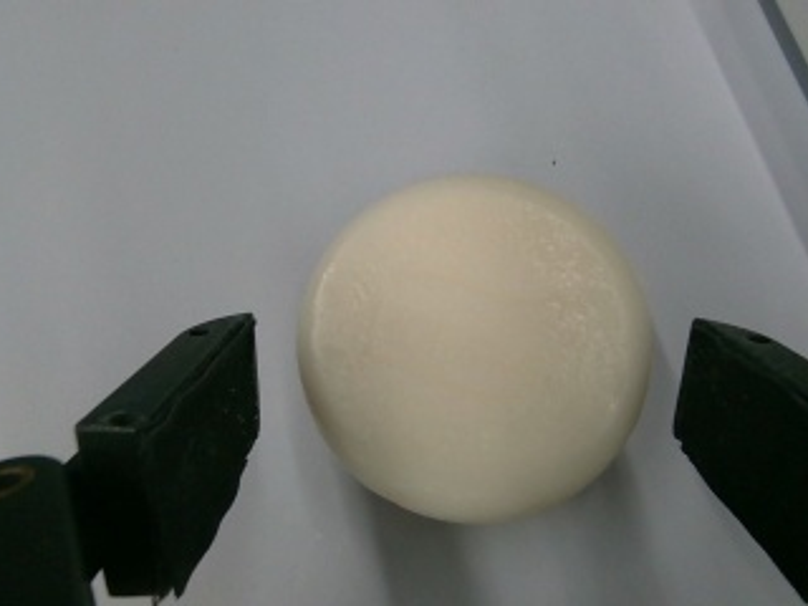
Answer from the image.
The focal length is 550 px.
How wide is the round cream-white soap bar seen at column 475, row 332, so I know how far to open the claw?
=> around 0.060 m
